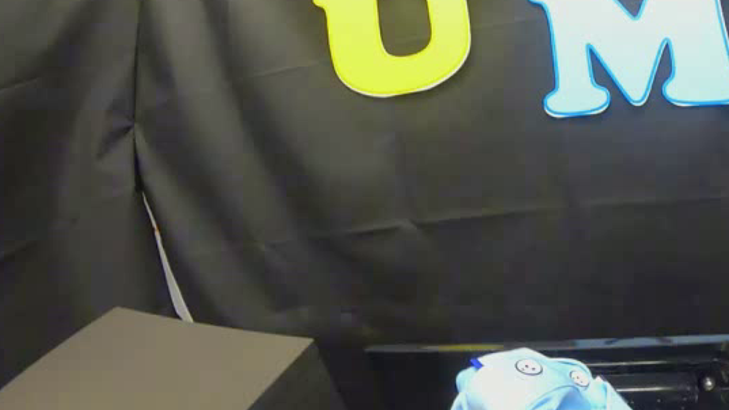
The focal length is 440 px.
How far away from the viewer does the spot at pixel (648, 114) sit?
Approx. 0.595 m.
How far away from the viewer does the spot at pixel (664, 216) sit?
Approx. 0.615 m.
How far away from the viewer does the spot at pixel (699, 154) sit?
Approx. 0.561 m.
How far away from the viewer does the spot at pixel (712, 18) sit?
Approx. 0.499 m.
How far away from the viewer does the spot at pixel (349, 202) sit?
Approx. 0.892 m.
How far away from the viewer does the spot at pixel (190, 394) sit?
Approx. 0.302 m.
